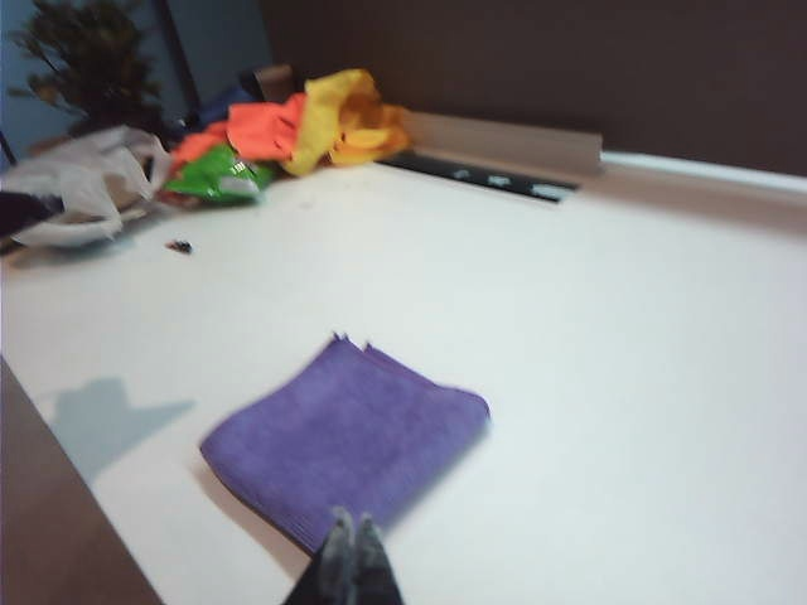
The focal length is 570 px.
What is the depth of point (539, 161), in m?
0.797
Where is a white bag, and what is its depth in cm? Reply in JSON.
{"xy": [91, 169], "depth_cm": 76.0}
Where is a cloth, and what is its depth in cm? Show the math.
Pixel: (359, 431)
Endpoints: (262, 513), (410, 370)
Size in pixels = √((410 − 262)² + (513 − 370)²) = 206 px
Physical size ≈ 15.3 cm
Distance = focal length × physical size ÷ size in pixels = 570 × 15.3 ÷ 206 = 42.3 cm
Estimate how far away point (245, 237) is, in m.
0.749
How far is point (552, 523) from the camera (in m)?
0.339
